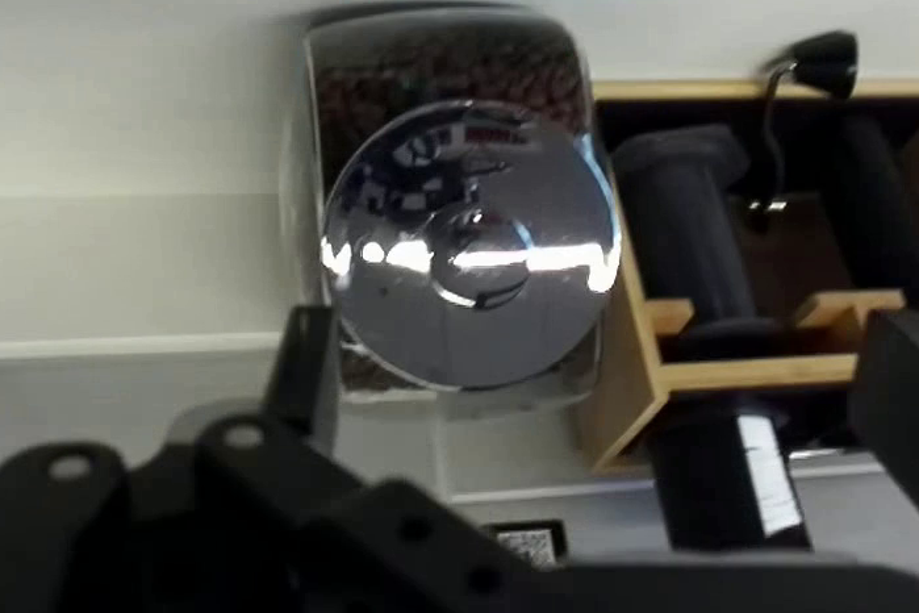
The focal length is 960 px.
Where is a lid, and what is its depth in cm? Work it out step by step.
Position in the image: (472, 230)
Opposite edges: (321, 245), (618, 245)
Size in the image = 618 − 321 = 297 px
Physical size ≈ 12.7 cm
Depth = focal length × physical size ÷ size in the image = 960 × 12.7 ÷ 297 = 41.1 cm
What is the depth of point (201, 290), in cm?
58.4
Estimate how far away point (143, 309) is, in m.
0.572
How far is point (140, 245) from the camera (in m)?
0.593
